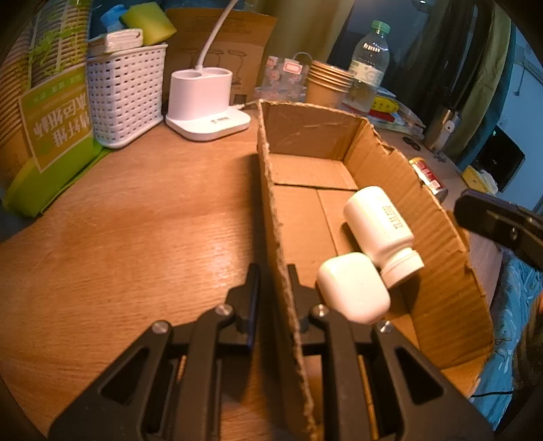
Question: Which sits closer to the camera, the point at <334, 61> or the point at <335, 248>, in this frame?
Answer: The point at <335, 248>

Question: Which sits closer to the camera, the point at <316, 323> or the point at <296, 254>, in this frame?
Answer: The point at <316, 323>

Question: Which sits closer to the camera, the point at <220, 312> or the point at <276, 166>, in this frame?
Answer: The point at <220, 312>

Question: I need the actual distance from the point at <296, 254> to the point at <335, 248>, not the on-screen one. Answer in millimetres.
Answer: Approx. 35 millimeters

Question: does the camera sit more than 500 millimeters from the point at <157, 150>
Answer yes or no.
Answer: No

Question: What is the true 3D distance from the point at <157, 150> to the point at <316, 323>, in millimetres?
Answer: Approx. 224 millimeters

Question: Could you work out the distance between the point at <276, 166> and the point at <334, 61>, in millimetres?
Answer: Approx. 444 millimeters

